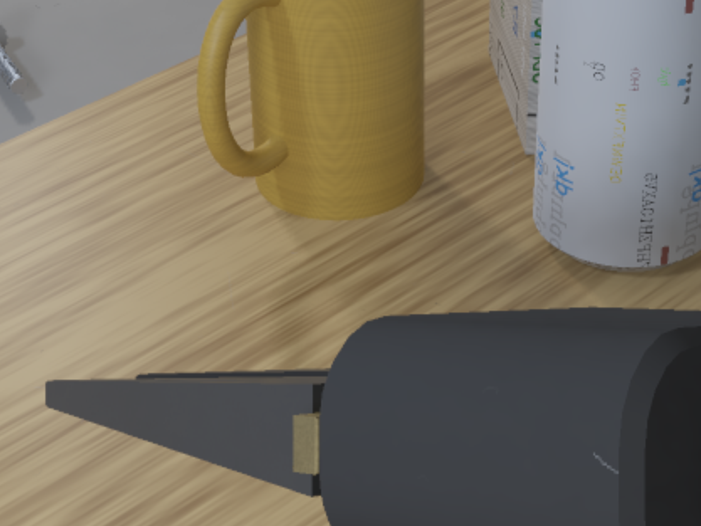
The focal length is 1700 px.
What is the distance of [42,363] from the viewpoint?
1.878ft

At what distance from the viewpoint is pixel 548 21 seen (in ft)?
1.88

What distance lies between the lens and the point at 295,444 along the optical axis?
29.8 cm

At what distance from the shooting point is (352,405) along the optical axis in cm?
28.7

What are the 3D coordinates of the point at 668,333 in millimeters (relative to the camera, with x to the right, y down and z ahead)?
(49, 11, 264)

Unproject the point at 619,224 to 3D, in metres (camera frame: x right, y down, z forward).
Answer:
(0.093, -0.013, 0.592)

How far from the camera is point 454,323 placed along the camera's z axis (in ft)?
0.95

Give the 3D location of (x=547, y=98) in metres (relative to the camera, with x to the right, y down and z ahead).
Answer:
(0.068, -0.057, 0.589)

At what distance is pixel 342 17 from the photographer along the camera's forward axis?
0.59m

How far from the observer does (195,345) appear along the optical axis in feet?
1.90

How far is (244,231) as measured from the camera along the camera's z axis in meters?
0.64

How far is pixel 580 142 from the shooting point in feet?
1.91
